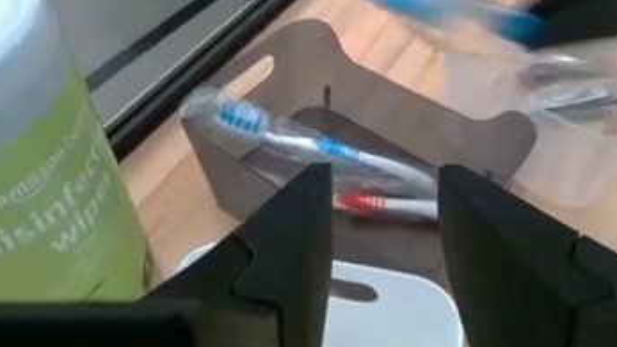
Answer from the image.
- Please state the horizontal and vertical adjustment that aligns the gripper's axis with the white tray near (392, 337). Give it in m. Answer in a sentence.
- Before approaching the white tray, the arm must first move 0.02 m to the right and 0.17 m down.
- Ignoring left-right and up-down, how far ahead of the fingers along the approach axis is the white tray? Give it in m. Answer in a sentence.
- The axial distance from the jaws to the white tray is 0.14 m.
